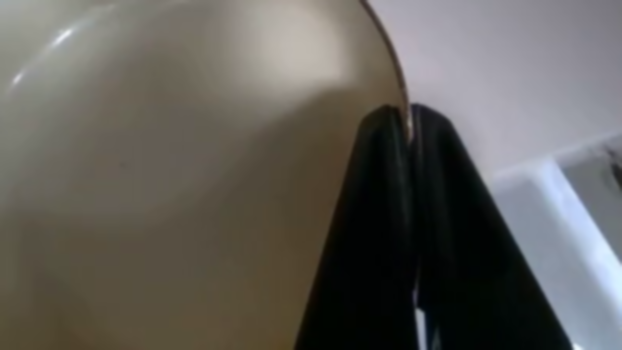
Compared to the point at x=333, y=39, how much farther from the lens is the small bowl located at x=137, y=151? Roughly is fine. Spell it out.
Two centimetres.
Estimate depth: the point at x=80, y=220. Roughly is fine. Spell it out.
Sixteen centimetres.
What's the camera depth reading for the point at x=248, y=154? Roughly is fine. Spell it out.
Fifteen centimetres.
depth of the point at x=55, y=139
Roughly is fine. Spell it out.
Sixteen centimetres.
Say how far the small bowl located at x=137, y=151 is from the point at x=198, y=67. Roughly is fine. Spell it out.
Three centimetres.
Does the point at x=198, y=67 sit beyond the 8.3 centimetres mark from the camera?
Yep.
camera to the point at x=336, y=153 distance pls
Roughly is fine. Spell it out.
Fourteen centimetres.
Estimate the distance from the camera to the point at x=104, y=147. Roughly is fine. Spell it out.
Sixteen centimetres.
